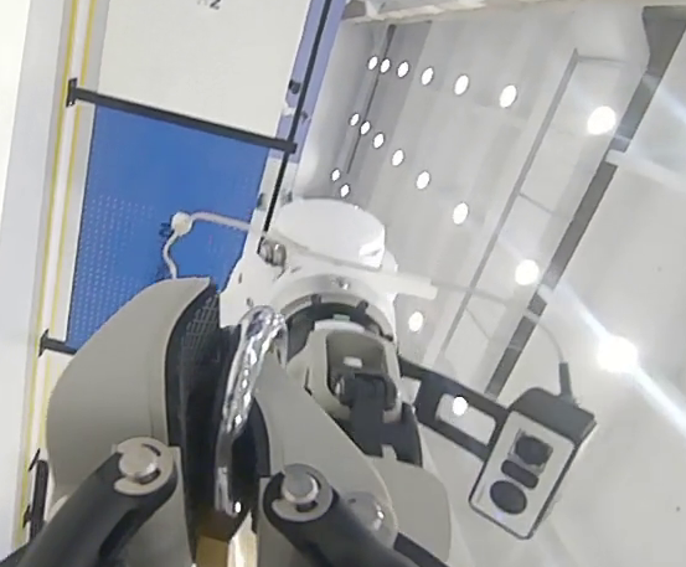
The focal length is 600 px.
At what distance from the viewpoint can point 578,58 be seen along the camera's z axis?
10.24 metres

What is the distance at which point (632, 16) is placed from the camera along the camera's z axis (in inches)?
381.52

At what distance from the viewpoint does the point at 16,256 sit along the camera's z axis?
2819mm

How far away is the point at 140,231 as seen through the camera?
11.078ft

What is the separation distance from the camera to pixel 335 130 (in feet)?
39.97

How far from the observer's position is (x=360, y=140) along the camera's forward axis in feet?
40.40

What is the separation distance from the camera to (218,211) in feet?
11.11

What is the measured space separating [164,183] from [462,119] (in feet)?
30.20

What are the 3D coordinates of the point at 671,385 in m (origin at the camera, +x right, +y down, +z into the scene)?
(4.332, 1.368, 8.503)

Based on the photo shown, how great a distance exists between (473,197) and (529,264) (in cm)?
168.2

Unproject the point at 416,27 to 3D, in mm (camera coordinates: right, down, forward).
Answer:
(1347, -4843, 12140)

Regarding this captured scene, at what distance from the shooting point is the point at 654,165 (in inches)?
363.02

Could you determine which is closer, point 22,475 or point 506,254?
point 22,475

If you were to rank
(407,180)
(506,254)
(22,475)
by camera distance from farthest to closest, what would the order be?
(407,180) → (506,254) → (22,475)

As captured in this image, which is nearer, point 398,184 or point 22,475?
point 22,475

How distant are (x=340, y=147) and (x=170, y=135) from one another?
9358mm

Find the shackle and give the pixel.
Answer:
(256, 348)

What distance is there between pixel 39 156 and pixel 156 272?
97.1 centimetres
